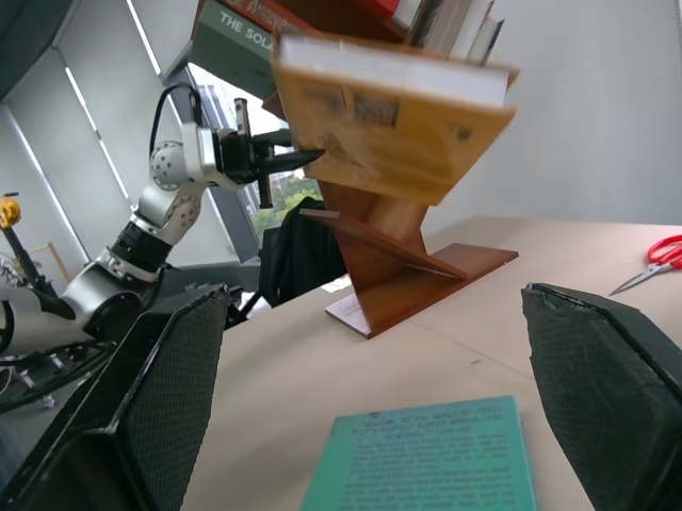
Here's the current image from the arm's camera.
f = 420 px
3D distance between the spot at column 630, row 404 and the spot at column 470, row 294 (centimetres) = 53.5
distance camera to the spot at column 215, row 48 (centimetres) = 44.6
depth offset the spot at column 470, row 294 relative to the spot at column 185, row 204 (centimetres) = 10.9
deeper of the spot at column 187, row 382 and the spot at column 26, row 325 = spot at column 26, row 325
the spot at column 342, row 88 camera distance (centimetres) = 29.2
depth of the spot at column 630, row 404 (centimetres) = 6.3
